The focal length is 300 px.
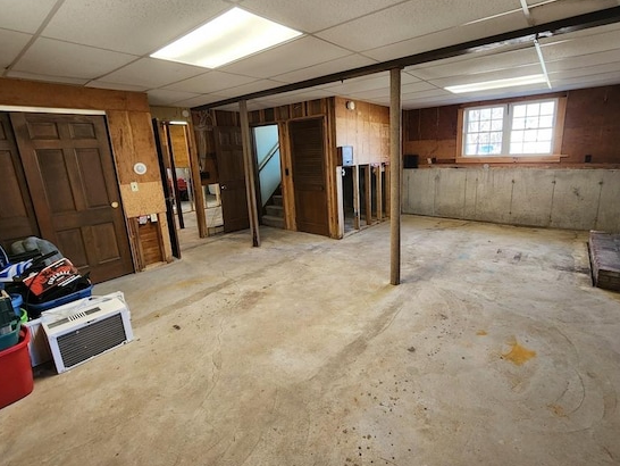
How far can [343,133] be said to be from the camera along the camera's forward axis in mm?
5280

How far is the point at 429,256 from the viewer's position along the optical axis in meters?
4.40

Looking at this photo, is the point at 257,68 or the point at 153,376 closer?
the point at 153,376

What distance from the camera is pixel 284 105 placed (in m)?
5.68

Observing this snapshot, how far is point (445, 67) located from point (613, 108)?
151 inches

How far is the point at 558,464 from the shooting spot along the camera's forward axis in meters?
1.49

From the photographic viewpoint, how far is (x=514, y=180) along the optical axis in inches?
223

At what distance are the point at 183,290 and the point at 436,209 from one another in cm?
563

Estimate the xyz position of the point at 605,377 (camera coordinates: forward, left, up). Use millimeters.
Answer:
(1970, -2044, -992)

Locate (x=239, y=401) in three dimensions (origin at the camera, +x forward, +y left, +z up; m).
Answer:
(2.10, 0.46, -1.11)

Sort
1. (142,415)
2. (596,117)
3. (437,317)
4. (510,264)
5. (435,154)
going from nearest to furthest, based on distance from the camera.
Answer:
(142,415)
(437,317)
(510,264)
(596,117)
(435,154)

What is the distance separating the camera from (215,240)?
6006 mm

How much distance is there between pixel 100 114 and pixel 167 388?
140 inches

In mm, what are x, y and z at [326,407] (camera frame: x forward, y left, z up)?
(1973, -117, -1107)

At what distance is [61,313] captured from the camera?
269cm

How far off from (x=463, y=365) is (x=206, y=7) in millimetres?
3031

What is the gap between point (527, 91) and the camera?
4959mm

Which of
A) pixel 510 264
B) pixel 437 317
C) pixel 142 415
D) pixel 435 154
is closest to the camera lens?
pixel 142 415

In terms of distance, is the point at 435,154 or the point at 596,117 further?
the point at 435,154

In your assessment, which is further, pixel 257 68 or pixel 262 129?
pixel 262 129

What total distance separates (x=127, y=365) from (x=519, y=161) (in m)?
6.95

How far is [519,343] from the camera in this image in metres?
2.38

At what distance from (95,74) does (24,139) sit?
1142 millimetres
